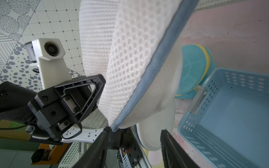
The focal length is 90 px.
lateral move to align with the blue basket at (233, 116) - 27.7 centimetres right
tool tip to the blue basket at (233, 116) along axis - 13.5 centimetres
